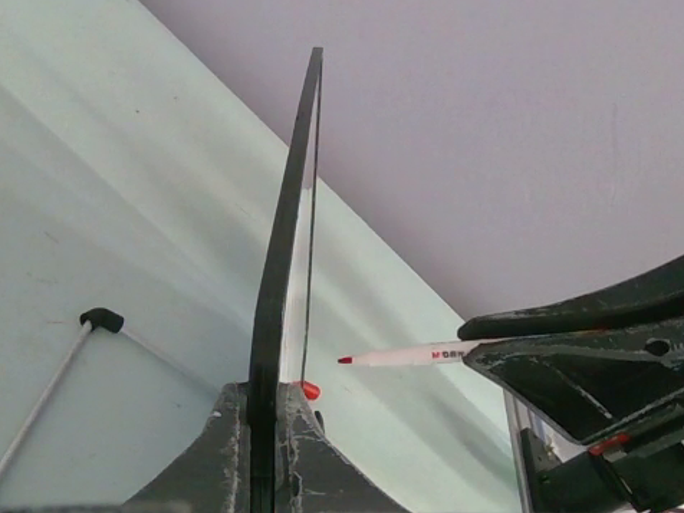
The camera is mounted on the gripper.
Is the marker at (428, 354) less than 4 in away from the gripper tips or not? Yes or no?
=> no
